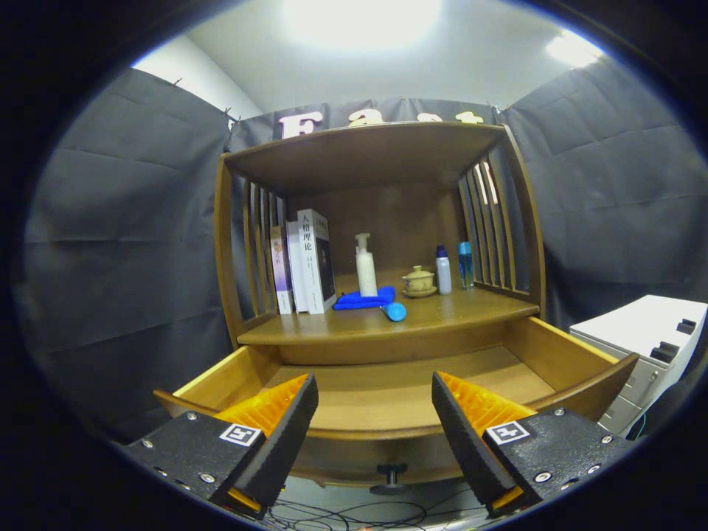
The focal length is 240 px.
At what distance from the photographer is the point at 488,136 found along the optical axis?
13.33 inches

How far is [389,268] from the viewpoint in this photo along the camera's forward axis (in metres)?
0.697

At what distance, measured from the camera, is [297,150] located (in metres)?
0.394

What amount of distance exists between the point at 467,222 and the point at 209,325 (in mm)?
1051

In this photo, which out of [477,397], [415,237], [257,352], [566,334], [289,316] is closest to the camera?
[477,397]

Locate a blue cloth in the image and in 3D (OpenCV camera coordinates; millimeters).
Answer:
(363,299), at (21, 91, 556)

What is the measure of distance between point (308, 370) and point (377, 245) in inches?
17.04

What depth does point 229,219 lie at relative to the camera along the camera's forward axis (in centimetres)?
39.2

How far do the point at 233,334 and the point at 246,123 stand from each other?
5.051 ft

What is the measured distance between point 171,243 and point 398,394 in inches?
39.56

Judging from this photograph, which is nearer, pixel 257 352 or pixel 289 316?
pixel 257 352

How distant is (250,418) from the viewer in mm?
84

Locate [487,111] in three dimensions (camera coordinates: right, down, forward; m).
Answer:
(0.882, -1.241, 1.134)

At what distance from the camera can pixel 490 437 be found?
0.179 ft

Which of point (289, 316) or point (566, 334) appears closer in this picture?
point (566, 334)

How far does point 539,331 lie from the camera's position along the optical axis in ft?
0.918

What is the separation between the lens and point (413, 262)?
0.691 m

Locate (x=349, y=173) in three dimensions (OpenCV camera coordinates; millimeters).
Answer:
(-15, -256, 550)
